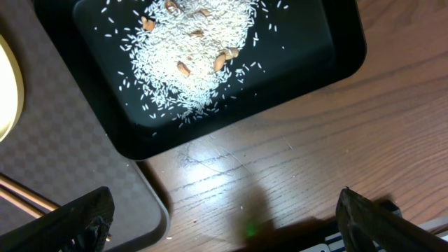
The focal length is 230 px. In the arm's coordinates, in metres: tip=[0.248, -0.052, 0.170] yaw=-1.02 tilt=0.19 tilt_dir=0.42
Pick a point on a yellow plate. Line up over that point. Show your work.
Yellow plate: pixel (11, 81)
Where the gripper would land: (219, 121)
Offset right in the image ≈ -0.233 m
Offset up in the image ≈ 0.042 m
Image right, in the arm's axes = (cos(yaw), sin(yaw)) = (cos(-1.02), sin(-1.02)) = (0.523, -0.852)
Image up, in the arm's axes = (-sin(yaw), cos(yaw)) = (0.852, 0.523)
Move = offset right × image right + offset up × image up = -0.233 × (0.523, -0.852) + 0.042 × (0.852, 0.523) = (-0.086, 0.220) m
New position = tip + move = (0.248, -0.052) + (-0.086, 0.220) = (0.162, 0.168) m
Length of the move = √((-0.086)² + 0.220²) = 0.236 m
Lined up before the move (within 0.02 m)? 0.236 ≥ 0.02, so no
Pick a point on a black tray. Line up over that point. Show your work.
Black tray: pixel (319, 35)
Where the gripper would land: (219, 121)
Offset right in the image ≈ 0.110 m
Offset up in the image ≈ 0.092 m
Image right, in the arm's axes = (cos(yaw), sin(yaw)) = (cos(-1.02), sin(-1.02)) = (0.523, -0.852)
Image up, in the arm's axes = (-sin(yaw), cos(yaw)) = (0.852, 0.523)
Move = offset right × image right + offset up × image up = 0.110 × (0.523, -0.852) + 0.092 × (0.852, 0.523) = (0.136, -0.046) m
New position = tip + move = (0.248, -0.052) + (0.136, -0.046) = (0.384, -0.098) m
Length of the move = √(0.136² + (-0.046)²) = 0.144 m
Lined up before the move (within 0.02 m)? 0.144 ≥ 0.02, so no
